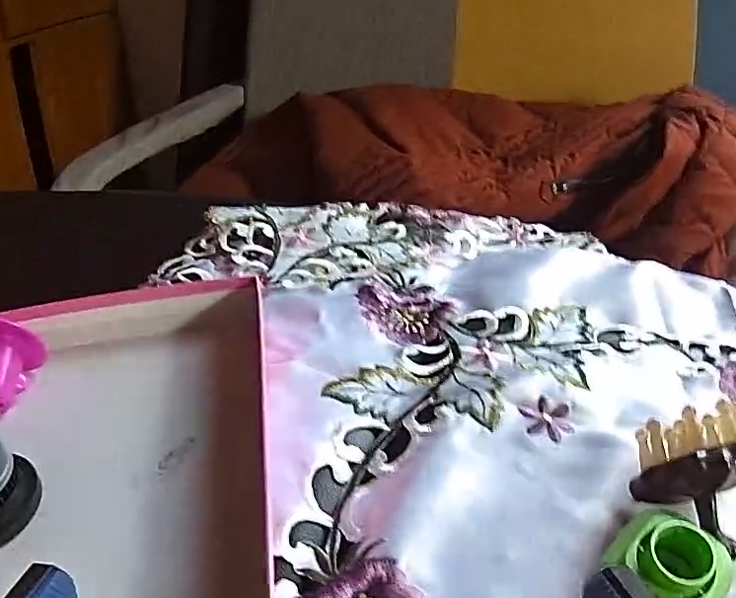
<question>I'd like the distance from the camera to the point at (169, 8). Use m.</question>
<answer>Around 1.321 m</answer>
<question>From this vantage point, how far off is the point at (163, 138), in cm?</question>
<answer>Around 85.9 cm</answer>
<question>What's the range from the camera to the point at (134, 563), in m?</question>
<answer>Around 0.213 m</answer>
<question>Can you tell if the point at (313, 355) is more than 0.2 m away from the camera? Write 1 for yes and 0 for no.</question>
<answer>1</answer>
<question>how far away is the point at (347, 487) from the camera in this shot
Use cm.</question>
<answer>Around 26.3 cm</answer>
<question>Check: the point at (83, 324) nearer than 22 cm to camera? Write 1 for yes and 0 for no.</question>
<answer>0</answer>
